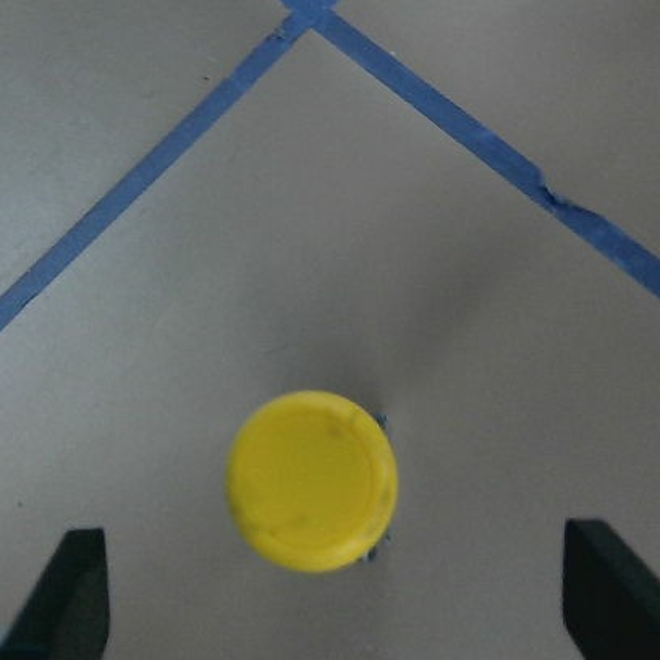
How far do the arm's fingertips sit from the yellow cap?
1.7 centimetres.
